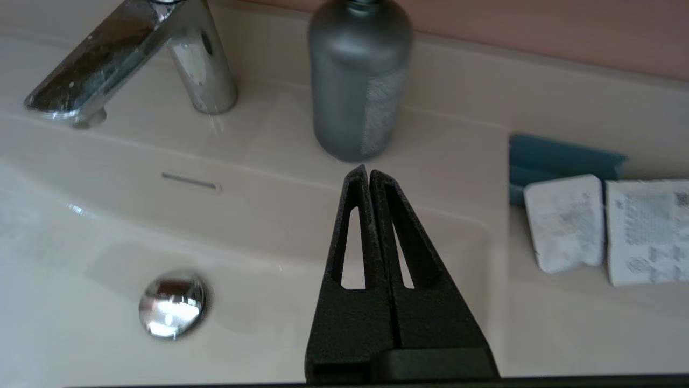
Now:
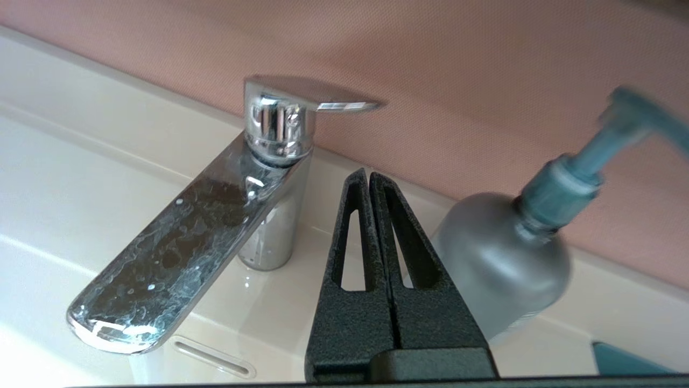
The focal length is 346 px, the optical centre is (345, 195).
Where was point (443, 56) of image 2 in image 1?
out of view
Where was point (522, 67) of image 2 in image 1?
out of view
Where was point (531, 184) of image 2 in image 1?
out of view
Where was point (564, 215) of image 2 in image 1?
out of view
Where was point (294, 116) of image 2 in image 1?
out of view
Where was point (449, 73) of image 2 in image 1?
out of view
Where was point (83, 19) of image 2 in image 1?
out of view
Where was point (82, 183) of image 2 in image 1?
hidden
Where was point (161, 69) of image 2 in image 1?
out of view
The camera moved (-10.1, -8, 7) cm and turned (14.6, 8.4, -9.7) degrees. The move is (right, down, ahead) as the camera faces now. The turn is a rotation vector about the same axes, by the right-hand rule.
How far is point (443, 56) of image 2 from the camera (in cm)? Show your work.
In image 1: out of view, so can't triangulate
Depth by eye ≈ 21.1 cm
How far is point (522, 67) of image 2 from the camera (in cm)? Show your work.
In image 1: out of view, so can't triangulate
Depth by eye ≈ 20.2 cm
